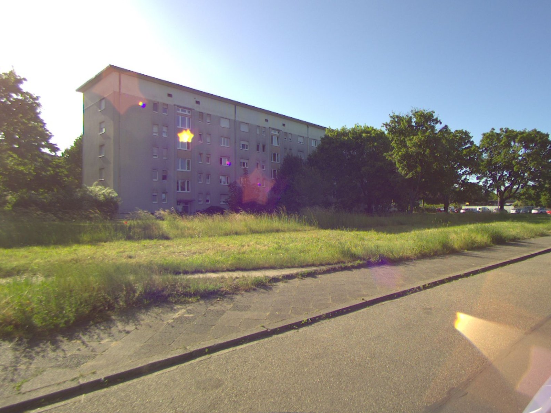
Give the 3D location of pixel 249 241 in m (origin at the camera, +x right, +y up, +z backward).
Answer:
(-0.84, -1.09, -11.16)

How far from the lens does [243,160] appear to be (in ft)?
169

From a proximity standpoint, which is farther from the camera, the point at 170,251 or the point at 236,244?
the point at 236,244

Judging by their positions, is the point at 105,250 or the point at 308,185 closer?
the point at 105,250

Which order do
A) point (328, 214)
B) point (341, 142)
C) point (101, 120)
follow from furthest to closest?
1. point (341, 142)
2. point (101, 120)
3. point (328, 214)

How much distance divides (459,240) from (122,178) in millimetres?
36359

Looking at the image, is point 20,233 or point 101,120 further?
point 101,120

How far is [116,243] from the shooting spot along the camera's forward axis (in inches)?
421

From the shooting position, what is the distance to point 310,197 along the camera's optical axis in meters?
33.7

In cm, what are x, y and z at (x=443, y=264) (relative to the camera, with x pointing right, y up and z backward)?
(429, -142, -853)

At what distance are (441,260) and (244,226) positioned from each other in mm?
9178

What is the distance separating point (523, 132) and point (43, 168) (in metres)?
63.9

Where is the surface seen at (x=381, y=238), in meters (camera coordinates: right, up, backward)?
(3.92, -1.14, -12.47)

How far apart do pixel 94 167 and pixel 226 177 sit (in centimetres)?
1644

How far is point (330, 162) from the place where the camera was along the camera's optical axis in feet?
173

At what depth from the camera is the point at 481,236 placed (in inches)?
497

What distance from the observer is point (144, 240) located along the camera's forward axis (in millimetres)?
11941

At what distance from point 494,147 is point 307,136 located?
109 ft

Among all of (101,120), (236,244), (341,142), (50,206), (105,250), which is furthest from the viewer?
(341,142)

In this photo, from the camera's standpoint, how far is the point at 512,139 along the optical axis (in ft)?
164

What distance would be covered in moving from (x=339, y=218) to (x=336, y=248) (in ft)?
41.6

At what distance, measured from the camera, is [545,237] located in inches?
601

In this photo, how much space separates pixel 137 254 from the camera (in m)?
8.57
